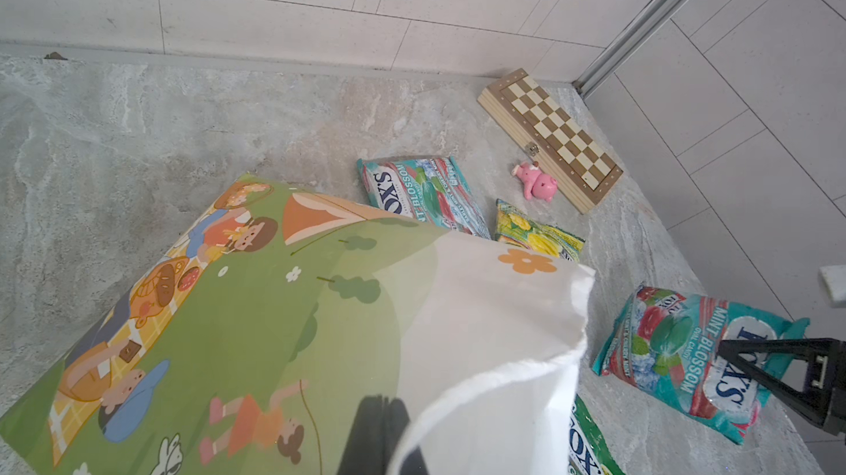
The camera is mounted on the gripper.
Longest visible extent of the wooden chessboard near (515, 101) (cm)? 24.1
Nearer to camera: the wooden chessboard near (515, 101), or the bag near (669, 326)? bag
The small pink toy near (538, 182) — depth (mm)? 578
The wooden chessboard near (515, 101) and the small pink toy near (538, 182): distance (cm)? 14.6
